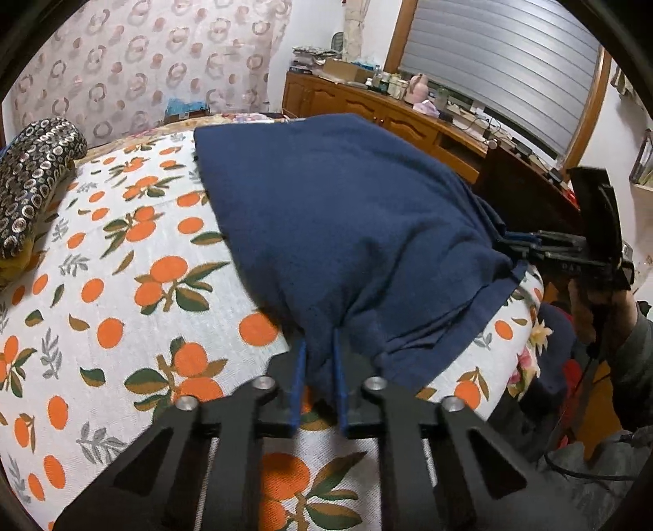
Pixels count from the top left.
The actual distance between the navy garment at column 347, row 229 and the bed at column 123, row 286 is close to 148 millimetres.
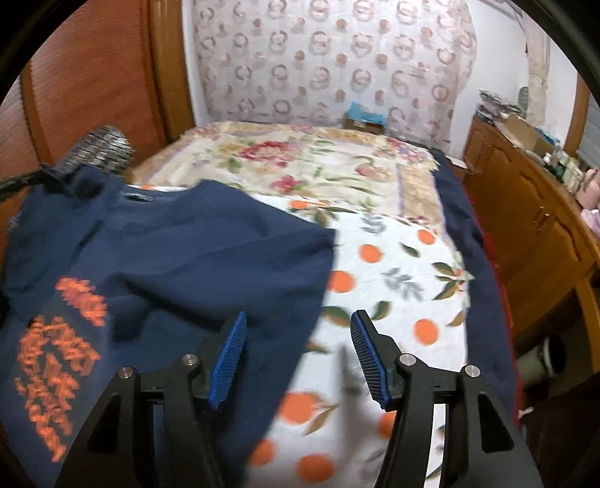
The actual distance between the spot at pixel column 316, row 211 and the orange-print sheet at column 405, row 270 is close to 99 millimetres.
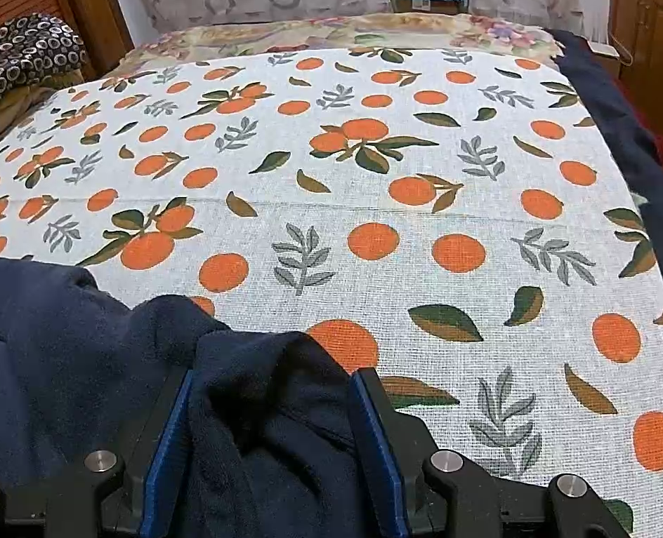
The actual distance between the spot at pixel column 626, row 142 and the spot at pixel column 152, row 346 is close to 1103 millimetres.
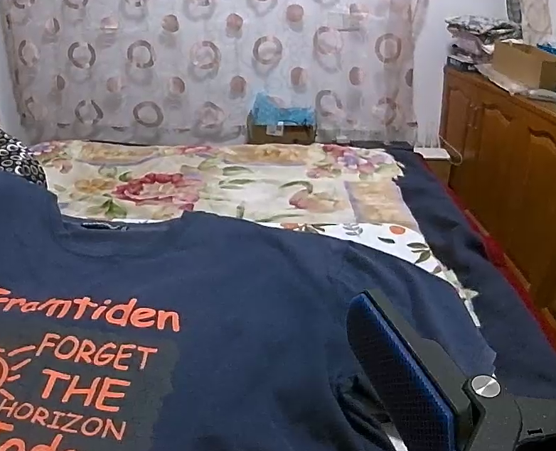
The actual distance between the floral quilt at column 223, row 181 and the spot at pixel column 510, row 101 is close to 1180 millimetres.
